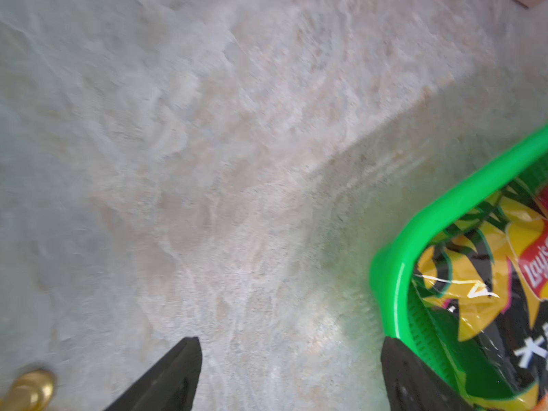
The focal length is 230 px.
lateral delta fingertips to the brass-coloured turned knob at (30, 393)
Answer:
The TCP must translate sideways to align with the brass-coloured turned knob at (30, 393), by 7.9 inches left.
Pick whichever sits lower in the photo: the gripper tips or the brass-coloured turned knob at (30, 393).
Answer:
The brass-coloured turned knob at (30, 393) is lower in the photo.
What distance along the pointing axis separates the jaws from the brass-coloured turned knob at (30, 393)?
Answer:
The remaining forward travel before the fingers are even with the brass-coloured turned knob at (30, 393) is 1.4 inches.
